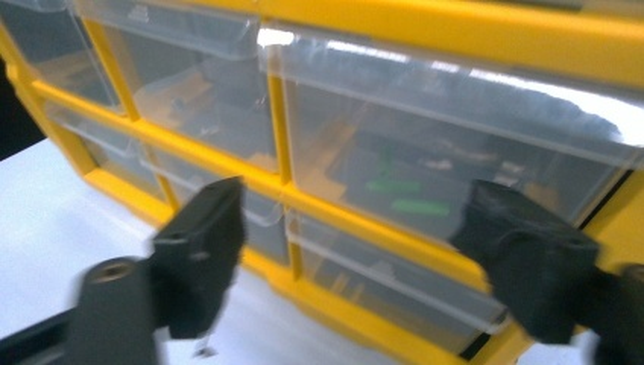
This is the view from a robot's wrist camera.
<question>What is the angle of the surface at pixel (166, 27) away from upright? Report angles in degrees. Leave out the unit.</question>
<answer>33</answer>
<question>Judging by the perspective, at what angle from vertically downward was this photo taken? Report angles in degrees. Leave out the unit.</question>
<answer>45</answer>
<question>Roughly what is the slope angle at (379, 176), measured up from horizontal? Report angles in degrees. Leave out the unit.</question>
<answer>86</answer>
